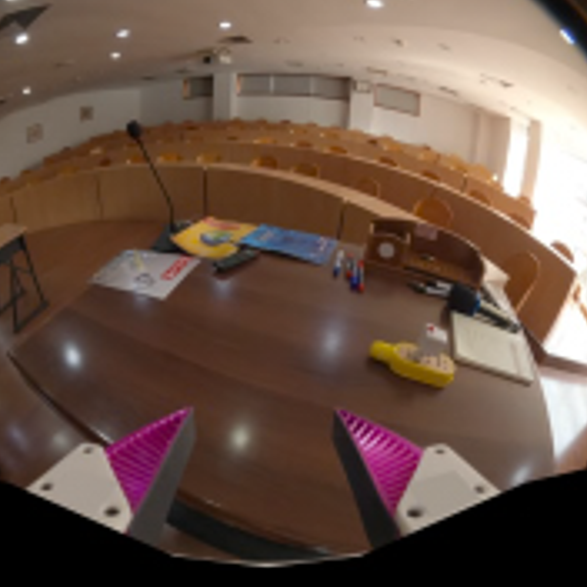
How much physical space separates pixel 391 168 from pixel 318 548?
332.7cm

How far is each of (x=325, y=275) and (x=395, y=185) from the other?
8.620ft

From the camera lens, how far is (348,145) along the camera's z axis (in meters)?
4.177

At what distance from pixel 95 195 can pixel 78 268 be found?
143.6 cm

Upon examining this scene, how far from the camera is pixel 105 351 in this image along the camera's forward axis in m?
0.487

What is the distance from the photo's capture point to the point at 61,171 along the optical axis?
328.5 centimetres

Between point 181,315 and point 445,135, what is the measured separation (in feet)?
24.354

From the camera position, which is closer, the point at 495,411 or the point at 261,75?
the point at 495,411

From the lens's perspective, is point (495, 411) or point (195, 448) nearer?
point (195, 448)

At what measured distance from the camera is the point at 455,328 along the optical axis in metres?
0.651

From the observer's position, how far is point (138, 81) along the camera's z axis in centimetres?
517.9

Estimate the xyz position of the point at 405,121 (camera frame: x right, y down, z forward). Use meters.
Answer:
(2.776, -4.114, 5.730)

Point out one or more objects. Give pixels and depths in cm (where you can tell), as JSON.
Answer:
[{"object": "dark brown wooden table", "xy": [245, 348], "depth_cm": 55.1}, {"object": "white sheet", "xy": [141, 271], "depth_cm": 73.8}, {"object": "wooden chair", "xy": [11, 275]}]

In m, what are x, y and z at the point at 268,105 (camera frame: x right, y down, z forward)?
(-0.538, -4.949, 6.470)

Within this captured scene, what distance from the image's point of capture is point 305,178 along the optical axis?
2.575m

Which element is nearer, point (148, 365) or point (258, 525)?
point (258, 525)

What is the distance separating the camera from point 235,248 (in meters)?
0.885

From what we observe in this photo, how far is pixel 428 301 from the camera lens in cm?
75.6
